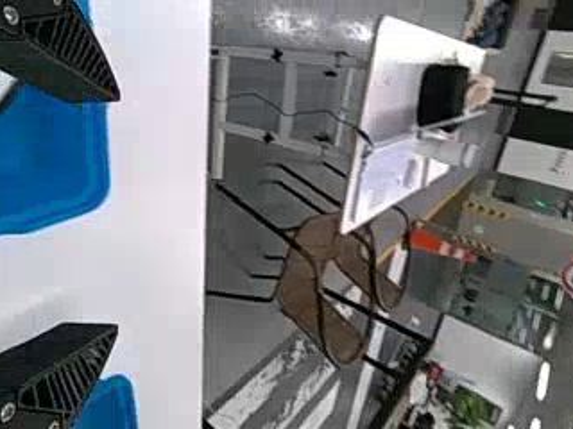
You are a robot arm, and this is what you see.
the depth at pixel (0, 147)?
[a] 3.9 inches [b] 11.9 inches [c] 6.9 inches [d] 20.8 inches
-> [b] 11.9 inches
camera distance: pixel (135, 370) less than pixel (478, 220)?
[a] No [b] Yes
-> [b] Yes
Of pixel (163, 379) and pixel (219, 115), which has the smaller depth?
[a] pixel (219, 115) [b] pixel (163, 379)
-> [b] pixel (163, 379)
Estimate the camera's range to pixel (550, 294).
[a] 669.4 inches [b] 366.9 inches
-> [b] 366.9 inches
